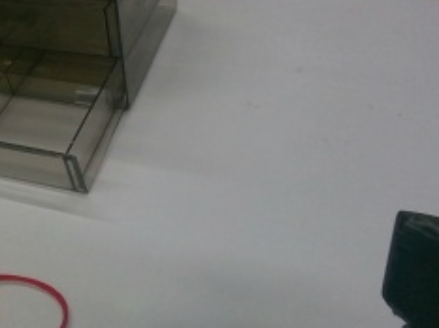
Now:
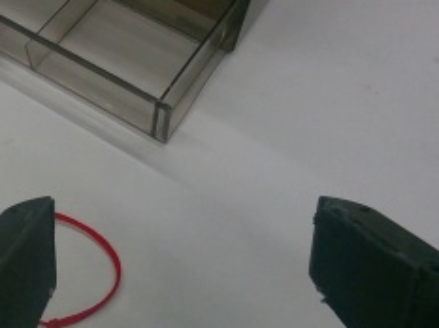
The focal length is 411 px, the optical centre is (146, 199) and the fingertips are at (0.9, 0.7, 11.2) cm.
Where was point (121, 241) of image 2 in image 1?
[64, 283]
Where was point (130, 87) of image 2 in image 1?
[39, 151]
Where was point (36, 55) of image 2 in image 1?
out of view
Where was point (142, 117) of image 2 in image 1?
[62, 177]
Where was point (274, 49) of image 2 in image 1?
[165, 97]
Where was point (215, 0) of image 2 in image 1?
[98, 73]
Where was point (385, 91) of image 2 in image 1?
[264, 103]
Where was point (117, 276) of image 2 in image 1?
[65, 315]
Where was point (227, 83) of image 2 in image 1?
[132, 133]
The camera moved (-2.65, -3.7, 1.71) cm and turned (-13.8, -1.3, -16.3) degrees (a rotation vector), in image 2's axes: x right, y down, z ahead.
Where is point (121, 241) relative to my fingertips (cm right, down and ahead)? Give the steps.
Same point in image 1: (64, 283)
Lens distortion: small
With the camera's turn undone = (64, 283) rotated by (13.8, 1.3, 16.3) degrees = (69, 160)
Shift in y = 160 - 241 = -81 px
Pixels from centre = 160 - 199 = -39 px
Depth = (focal length * move down - pixels from centre * move ahead) / shift = (411 * (-3.7) - (-39) * 1.71) / (-81) = (-1520.7 - (-66.69)) / (-81) = -1454.01 / (-81) = 18.0 cm
Right of the camera = (x - centre x) * depth / focal length = (121 - 146) * 18.0 / 411 = -1.1 cm
Down from the camera = (y - centre y) * depth / focal length = (241 - 199) * 18.0 / 411 = 1.8 cm
Offset = (right, down, depth) - fingertips = (-1.1, 1.8, 18.0) - (0.9, 0.7, 11.2) = (-2.0, 1.1, 6.8) cm
Between the fingers? no
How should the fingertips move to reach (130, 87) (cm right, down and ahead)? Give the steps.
Same point in image 1: (39, 151)
Lens distortion: small
With the camera's turn undone = (39, 151) rotated by (13.8, 1.3, 16.3) degrees = (75, 18)
Shift in y = 18 - 87 = -69 px
Pixels from centre = 18 - 199 = -181 px
Depth = (focal length * move down - pixels from centre * move ahead) / shift = (411 * (-3.7) - (-181) * 1.71) / (-69) = (-1520.7 - (-309.51)) / (-69) = -1211.19 / (-69) = 17.6 cm
Right of the camera = (x - centre x) * depth / focal length = (130 - 146) * 17.6 / 411 = -0.7 cm
Down from the camera = (y - centre y) * depth / focal length = (87 - 199) * 17.6 / 411 = -4.8 cm
Offset = (right, down, depth) - fingertips = (-0.7, -4.8, 17.6) - (0.9, 0.7, 11.2) = (-1.6, -5.5, 6.4) cm
Between the fingers? no
